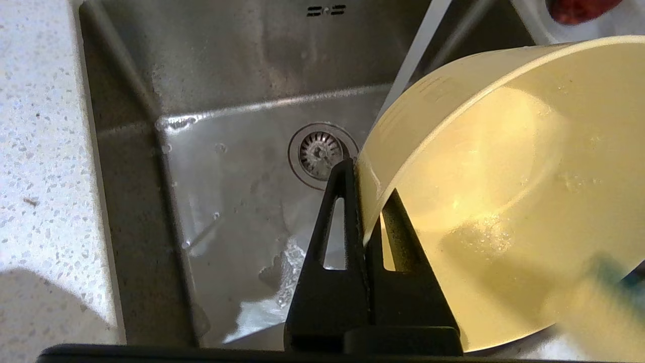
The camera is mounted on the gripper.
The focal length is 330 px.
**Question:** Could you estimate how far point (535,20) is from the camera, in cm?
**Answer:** ~40.8 cm.

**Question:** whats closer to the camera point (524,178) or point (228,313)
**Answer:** Point (524,178).

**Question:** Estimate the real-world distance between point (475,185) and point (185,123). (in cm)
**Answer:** ~44.5 cm.

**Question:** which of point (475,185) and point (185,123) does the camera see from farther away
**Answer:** Point (185,123).

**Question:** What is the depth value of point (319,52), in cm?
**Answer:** ~45.4 cm.

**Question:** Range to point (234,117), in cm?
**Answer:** ~50.9 cm.

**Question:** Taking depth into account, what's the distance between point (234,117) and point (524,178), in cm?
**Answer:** ~43.9 cm.

